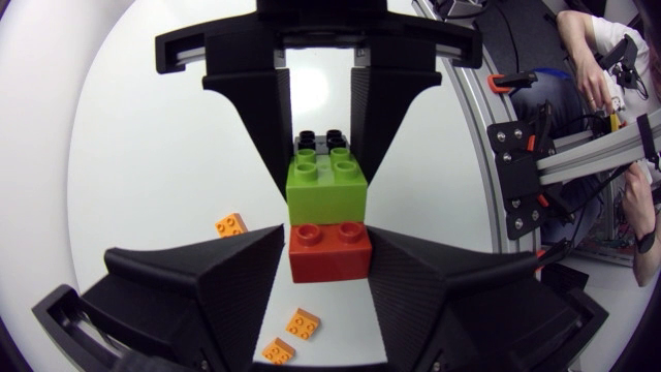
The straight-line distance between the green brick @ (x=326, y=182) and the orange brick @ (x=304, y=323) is 24.0 cm.
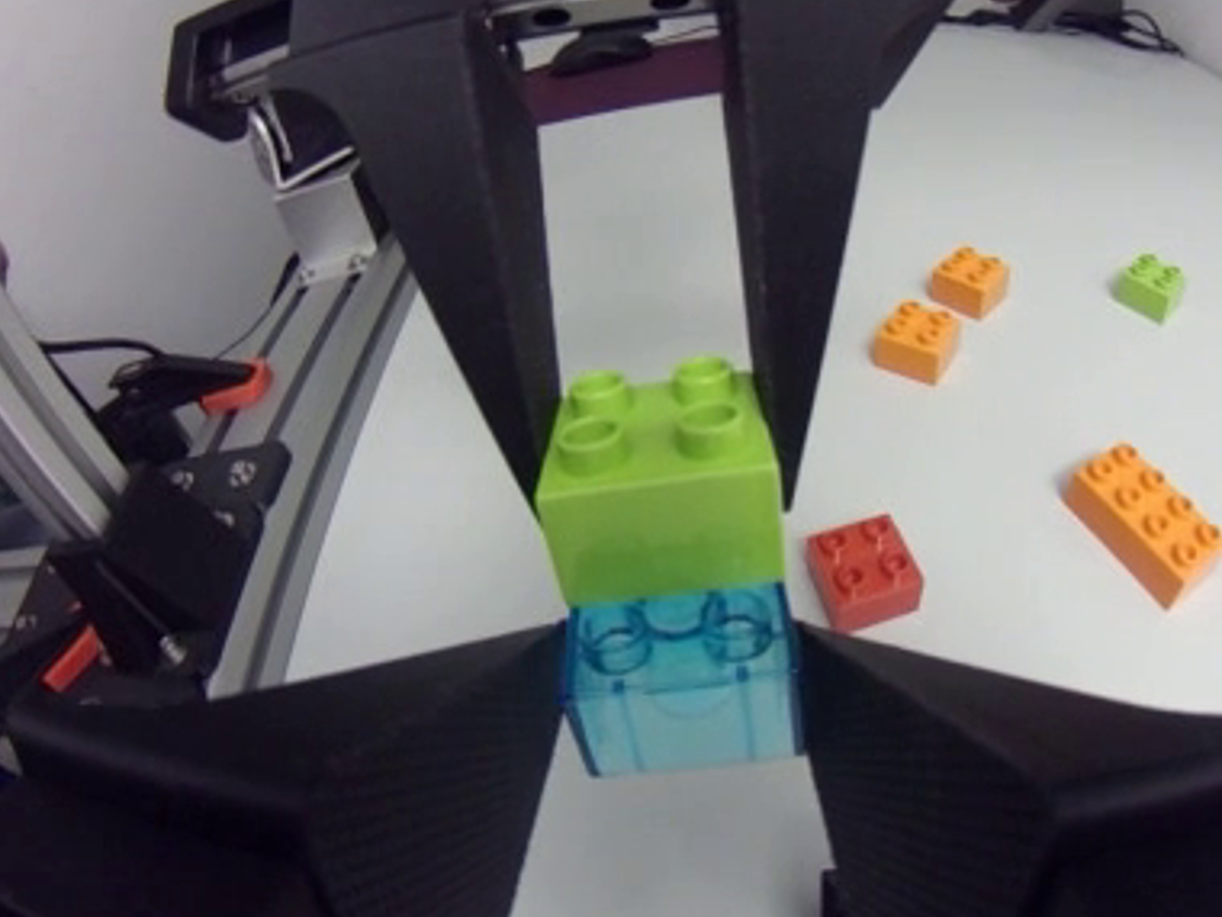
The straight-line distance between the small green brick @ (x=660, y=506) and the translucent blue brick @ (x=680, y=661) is 2.1 cm.
